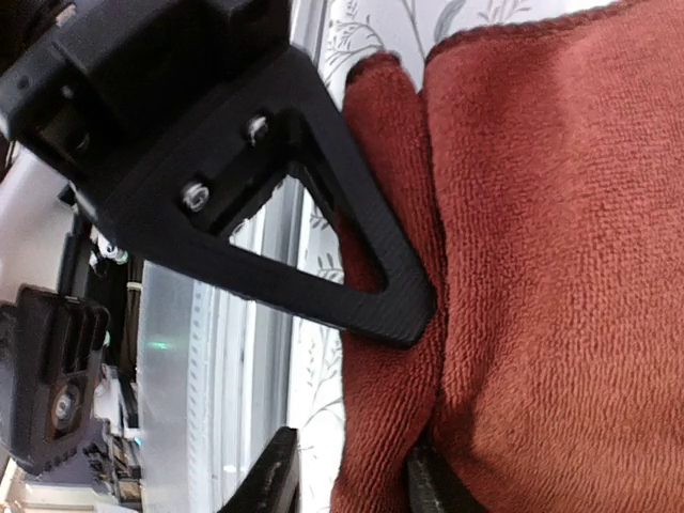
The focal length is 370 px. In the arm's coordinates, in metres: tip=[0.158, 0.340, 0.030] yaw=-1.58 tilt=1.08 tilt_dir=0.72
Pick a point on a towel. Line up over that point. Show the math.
Towel: at (530, 176)
Where the gripper would land: (379, 433)
Gap right in the image ≈ 0.055 m
Gap up in the image ≈ 0.061 m
Image right, in the arm's axes = (cos(yaw), sin(yaw)) = (cos(-1.58), sin(-1.58)) = (-0.009, -1.000)
Image up, in the arm's axes = (-sin(yaw), cos(yaw)) = (1.000, -0.009)
Move = gap right × image right + gap up × image up = 0.055 × (-0.009, -1.000) + 0.061 × (1.000, -0.009) = (0.061, -0.056) m
Target = tip + move = (0.158, 0.340) + (0.061, -0.056) = (0.219, 0.284) m
Distance to move = √(0.061² + (-0.056)²) = 0.083 m
Lined up to begin with (within 0.02 m)? 0.083 ≥ 0.02, so no
